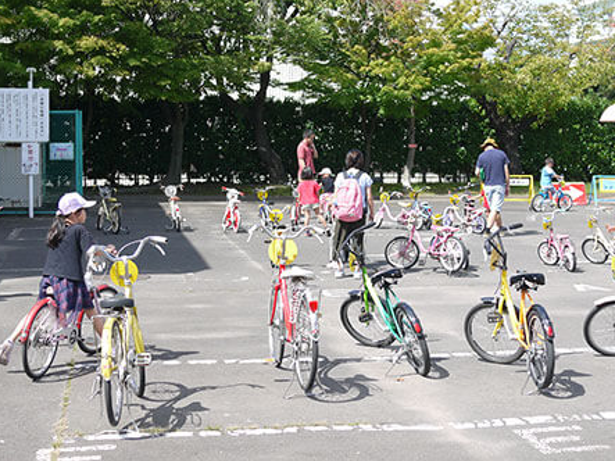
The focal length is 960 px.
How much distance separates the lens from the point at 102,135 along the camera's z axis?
32.4 metres

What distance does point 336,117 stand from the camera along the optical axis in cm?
3523

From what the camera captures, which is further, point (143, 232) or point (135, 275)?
point (143, 232)

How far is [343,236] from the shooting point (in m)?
13.9

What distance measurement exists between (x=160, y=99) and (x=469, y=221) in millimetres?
12604

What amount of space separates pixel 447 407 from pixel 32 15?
71.9ft

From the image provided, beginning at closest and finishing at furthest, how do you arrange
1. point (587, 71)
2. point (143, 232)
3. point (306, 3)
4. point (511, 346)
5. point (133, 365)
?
point (133, 365) < point (511, 346) < point (143, 232) < point (306, 3) < point (587, 71)

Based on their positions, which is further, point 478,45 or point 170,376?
point 478,45

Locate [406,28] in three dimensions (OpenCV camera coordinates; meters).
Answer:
(3.39, -6.94, 32.78)

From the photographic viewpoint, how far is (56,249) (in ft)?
25.8

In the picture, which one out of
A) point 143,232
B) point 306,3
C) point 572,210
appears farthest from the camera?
point 306,3

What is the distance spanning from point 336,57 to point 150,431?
26870 mm

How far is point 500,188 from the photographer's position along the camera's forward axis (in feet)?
54.1

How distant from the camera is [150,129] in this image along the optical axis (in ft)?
108

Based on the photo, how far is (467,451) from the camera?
6.41m

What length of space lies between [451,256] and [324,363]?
633 cm

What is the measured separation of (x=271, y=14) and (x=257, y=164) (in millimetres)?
5763

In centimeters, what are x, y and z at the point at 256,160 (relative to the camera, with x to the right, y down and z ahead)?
(-182, -249, 3411)

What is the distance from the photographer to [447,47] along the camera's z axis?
31.9 metres

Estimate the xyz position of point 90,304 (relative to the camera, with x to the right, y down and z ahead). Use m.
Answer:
(-1.79, 0.61, 8.02)

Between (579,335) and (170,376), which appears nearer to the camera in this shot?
(170,376)

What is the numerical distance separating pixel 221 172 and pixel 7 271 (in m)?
19.5

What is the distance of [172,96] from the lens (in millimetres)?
28908
